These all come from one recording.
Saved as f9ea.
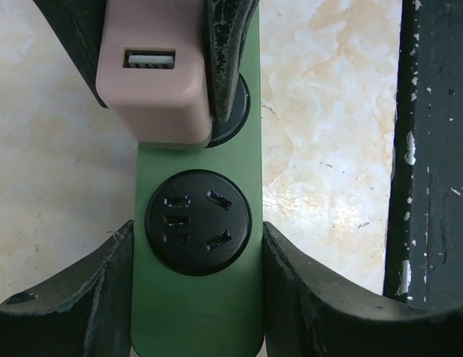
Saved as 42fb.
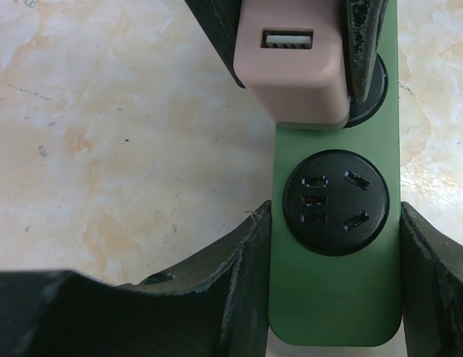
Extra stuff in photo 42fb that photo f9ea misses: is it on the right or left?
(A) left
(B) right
(A)
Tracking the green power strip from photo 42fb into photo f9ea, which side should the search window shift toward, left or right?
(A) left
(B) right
(A)
